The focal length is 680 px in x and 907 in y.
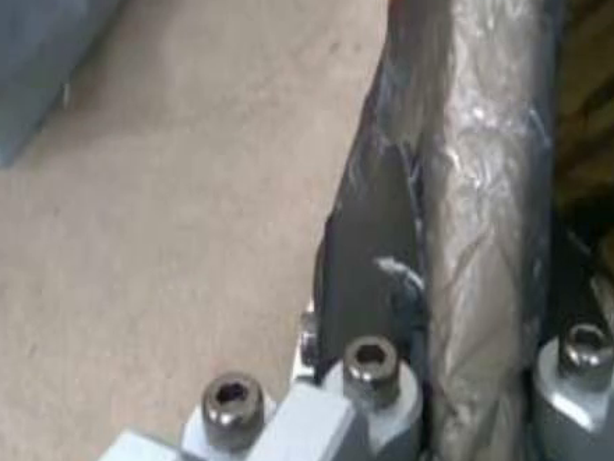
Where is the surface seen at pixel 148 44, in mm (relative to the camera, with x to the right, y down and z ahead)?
(-187, -168, 824)

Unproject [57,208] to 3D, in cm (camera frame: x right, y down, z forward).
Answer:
(-25.0, -1.7, 70.5)

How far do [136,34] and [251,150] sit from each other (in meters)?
0.22

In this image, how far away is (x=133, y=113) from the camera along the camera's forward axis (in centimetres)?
76.4

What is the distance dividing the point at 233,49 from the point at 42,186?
240 millimetres

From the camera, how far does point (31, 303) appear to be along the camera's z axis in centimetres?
64.8

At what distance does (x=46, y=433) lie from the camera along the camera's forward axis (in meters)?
0.58

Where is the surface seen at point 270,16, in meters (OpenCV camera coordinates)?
(-0.042, -0.195, 0.828)

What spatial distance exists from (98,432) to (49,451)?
4.0 centimetres

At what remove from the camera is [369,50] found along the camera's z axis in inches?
30.34

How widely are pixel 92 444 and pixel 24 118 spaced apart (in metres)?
0.30

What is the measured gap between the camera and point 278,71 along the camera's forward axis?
77.6 cm

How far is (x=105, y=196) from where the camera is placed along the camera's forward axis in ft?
2.32

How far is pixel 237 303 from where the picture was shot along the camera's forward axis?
62.4 cm

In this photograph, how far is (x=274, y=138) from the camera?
72.3 cm

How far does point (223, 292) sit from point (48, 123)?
0.28 metres

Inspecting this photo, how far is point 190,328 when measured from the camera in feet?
2.02
